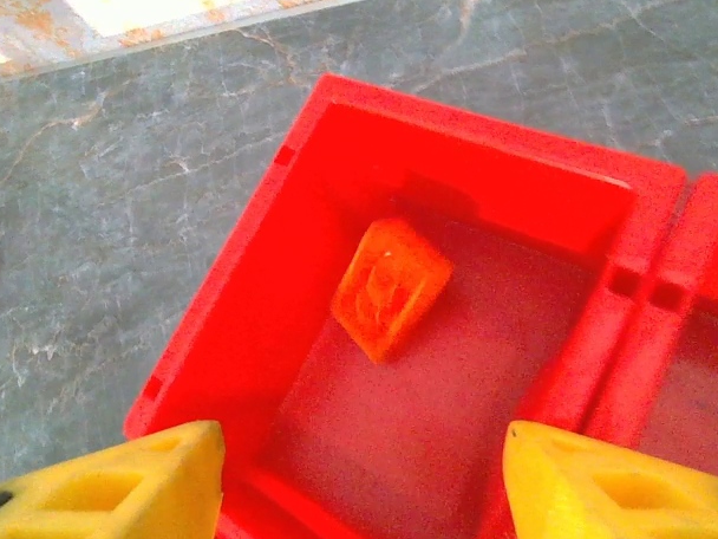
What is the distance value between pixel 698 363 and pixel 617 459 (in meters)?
0.13

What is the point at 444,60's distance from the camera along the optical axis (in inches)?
9.66

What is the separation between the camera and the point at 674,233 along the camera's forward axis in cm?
11.3

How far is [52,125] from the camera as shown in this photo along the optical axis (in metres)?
0.34

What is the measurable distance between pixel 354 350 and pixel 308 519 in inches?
2.84

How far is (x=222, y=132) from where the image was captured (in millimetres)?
284

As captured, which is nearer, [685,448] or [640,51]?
[685,448]

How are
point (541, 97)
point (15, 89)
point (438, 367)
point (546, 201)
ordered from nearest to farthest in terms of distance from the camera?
point (546, 201), point (438, 367), point (541, 97), point (15, 89)

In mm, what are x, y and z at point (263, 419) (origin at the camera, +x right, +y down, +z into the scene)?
(-42, 67, 206)

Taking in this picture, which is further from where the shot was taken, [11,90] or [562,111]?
[11,90]

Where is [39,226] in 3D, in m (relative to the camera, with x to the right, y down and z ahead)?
(-0.219, -0.030, 0.316)

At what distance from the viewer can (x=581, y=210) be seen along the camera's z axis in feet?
0.48

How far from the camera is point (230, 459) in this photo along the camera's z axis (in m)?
0.19

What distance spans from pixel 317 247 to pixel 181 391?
0.07m

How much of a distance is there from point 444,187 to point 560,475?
0.426 feet

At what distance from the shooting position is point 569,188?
0.14 meters

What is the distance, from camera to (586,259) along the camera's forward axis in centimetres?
17.7

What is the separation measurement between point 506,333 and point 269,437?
11.6cm

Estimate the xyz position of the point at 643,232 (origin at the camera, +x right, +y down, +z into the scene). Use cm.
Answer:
(7.2, -0.9, 11.6)

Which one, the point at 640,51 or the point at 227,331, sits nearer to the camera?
the point at 227,331

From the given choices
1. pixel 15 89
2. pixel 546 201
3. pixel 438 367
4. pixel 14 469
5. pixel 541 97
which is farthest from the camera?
pixel 15 89

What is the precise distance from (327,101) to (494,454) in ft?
0.49

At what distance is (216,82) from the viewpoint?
0.981 ft
